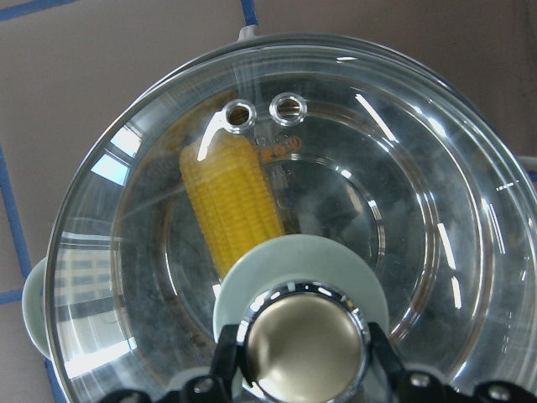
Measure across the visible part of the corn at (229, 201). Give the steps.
Physical size ≈ 4.5 cm
Edge pixels: (196, 215), (268, 187)
Size in the image = √((268 − 196)² + (215 − 187)²) = 77 px
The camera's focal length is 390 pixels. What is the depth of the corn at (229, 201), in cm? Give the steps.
Depth = focal length × physical size ÷ size in the image = 390 × 4.5 ÷ 77 = 22.8 cm
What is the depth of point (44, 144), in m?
0.332
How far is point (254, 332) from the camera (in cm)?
13.2
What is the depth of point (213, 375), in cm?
11.4
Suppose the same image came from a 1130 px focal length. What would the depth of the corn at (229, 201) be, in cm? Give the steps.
Depth = focal length × physical size ÷ size in the image = 1130 × 4.5 ÷ 77 = 66.0 cm
